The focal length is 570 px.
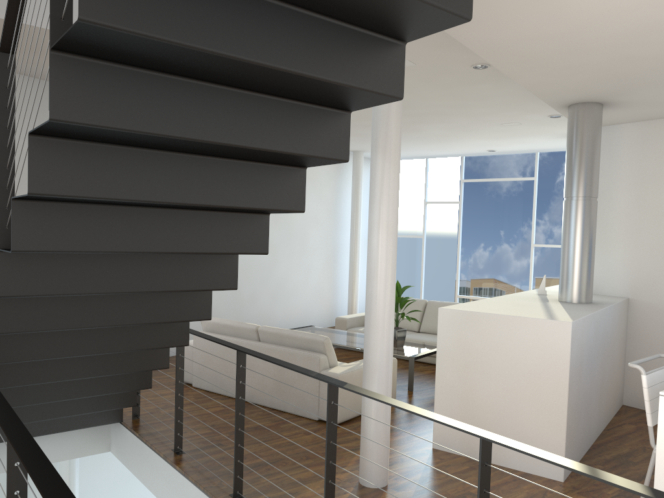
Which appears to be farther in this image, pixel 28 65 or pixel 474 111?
pixel 474 111

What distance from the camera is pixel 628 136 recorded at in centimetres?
447

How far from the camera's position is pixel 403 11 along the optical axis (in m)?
1.47

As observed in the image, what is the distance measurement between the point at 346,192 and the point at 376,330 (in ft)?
17.6

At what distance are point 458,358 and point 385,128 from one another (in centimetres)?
141

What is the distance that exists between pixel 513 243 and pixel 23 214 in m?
6.72

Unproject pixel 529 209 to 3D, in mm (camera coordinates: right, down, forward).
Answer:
(2563, -713, 7462)

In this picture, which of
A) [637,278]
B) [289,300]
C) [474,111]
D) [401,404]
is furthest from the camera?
[289,300]

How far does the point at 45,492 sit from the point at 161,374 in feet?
13.0

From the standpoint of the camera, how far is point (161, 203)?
1790 mm

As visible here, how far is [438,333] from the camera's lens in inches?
134

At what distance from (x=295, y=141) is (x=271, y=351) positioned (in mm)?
2537

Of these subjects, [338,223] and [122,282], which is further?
[338,223]

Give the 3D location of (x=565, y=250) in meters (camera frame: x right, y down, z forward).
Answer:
(1.61, -0.09, 3.96)

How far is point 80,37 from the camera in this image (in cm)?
126

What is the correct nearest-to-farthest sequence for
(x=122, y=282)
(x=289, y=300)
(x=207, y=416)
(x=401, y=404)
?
(x=401, y=404), (x=122, y=282), (x=207, y=416), (x=289, y=300)

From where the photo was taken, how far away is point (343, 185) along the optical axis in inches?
314

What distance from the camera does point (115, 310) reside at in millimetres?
2444

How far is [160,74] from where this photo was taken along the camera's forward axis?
1.51 meters

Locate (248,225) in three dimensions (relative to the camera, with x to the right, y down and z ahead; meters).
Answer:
(-0.33, -0.15, 2.26)

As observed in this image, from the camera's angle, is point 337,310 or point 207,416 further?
point 337,310

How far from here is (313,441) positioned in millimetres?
3484

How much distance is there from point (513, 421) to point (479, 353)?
408 millimetres
